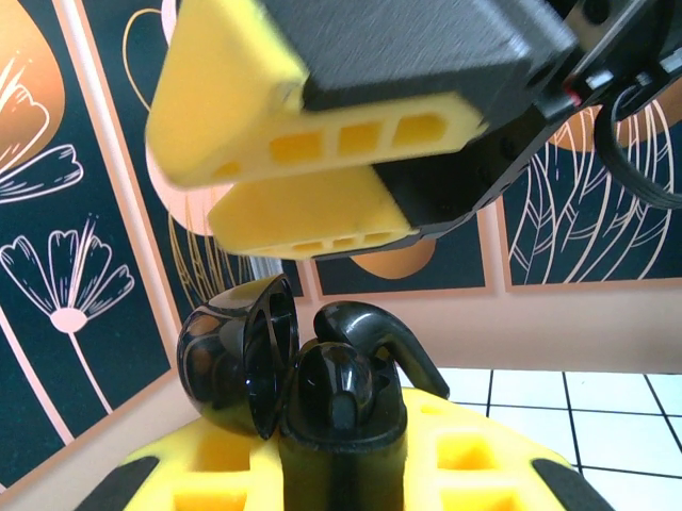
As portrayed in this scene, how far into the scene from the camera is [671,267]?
0.593m

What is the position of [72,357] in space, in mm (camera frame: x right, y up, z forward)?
(-318, -119, 499)

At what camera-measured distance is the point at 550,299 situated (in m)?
0.669

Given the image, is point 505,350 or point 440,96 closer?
point 440,96

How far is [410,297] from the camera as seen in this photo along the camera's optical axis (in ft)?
2.503

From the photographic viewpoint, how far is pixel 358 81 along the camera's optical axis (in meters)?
0.062

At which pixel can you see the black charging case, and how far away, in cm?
(341,437), 5.9 cm

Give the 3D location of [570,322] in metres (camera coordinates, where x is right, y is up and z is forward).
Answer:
(0.369, -0.102, 0.666)

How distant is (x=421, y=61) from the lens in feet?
0.206

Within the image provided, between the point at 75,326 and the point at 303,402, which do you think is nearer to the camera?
the point at 303,402

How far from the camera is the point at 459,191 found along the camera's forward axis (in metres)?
0.138

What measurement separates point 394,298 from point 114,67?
1.873 ft

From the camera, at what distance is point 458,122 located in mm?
77

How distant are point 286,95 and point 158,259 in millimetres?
622

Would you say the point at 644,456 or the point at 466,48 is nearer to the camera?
the point at 466,48

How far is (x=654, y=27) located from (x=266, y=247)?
121 millimetres

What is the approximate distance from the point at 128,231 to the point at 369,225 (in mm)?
542

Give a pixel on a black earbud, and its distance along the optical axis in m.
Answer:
(368, 330), 0.083 m

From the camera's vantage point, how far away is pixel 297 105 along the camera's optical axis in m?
0.065
